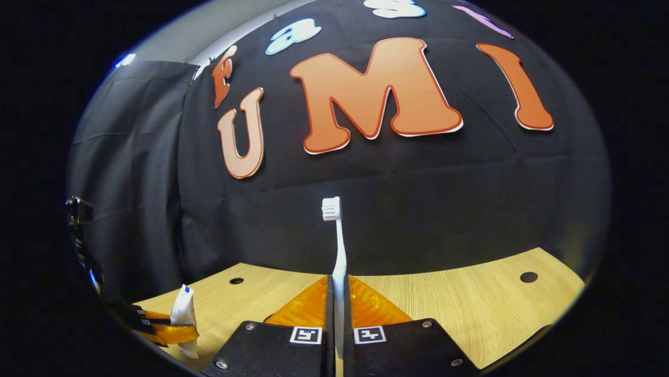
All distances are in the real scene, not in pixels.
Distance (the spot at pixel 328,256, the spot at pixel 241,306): 0.30 meters
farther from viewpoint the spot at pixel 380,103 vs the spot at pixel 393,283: the spot at pixel 393,283
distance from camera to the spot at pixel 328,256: 0.49 meters
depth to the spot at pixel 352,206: 0.43 meters
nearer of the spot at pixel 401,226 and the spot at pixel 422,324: the spot at pixel 422,324
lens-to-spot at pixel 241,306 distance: 0.34 meters
